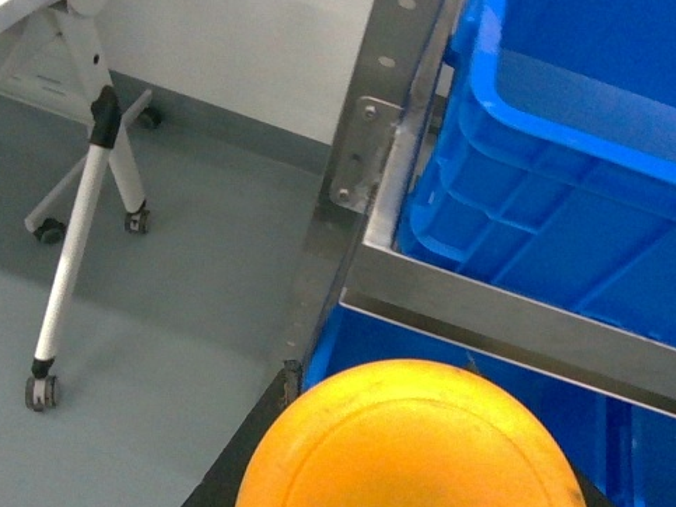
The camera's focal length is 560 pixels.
[request] Does the surface at x=599, y=322 lie beyond 20 inches of the camera?
a: Yes b: No
[reply] b
[request] What's the distance from my viewpoint to the surface at x=391, y=412?
a: 4.4 inches b: 1.6 inches c: 2.6 inches d: 1.0 inches
[reply] c
[request] Is the surface at x=354, y=98 more distant from the camera than 8 inches?
a: No b: Yes
[reply] b
[request] Depth reading at the surface at x=476, y=280?
a: 7.3 inches b: 34.5 inches c: 74.7 inches d: 15.9 inches
[reply] d
[request] Is distance camera to the surface at x=644, y=349 smaller than 8 inches?
a: No b: Yes
[reply] a
